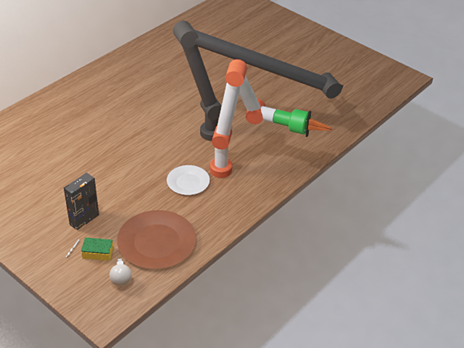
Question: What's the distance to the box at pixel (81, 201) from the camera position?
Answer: Approximately 2.42 m.

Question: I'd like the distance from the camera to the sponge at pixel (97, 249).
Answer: Depth: 2.37 m.

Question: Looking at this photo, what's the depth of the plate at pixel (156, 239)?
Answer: Close to 2.45 m.

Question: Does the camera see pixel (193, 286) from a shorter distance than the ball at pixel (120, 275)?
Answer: No.

